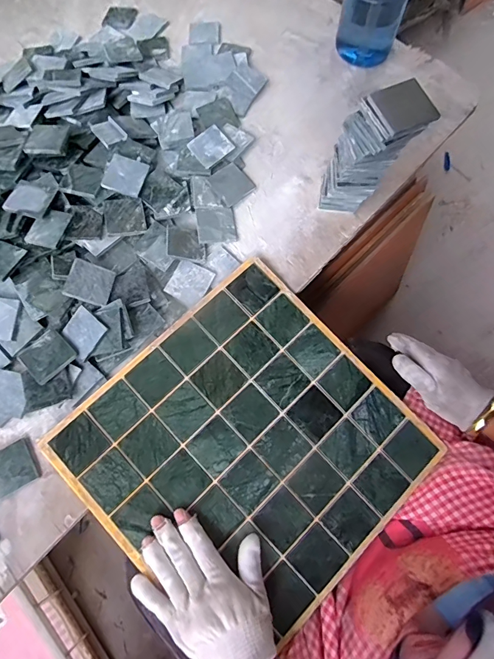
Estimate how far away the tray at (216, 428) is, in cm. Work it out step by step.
Endpoints: (138, 353), (351, 565)
Real span ≈ 33.6 cm
Apparent span = √((351 - 138)² + (565 - 353)²) = 301 px
Focal length ≈ 380 px
Depth = focal length × real span / apparent span = 380 × 33.6 / 301 = 42.4 cm
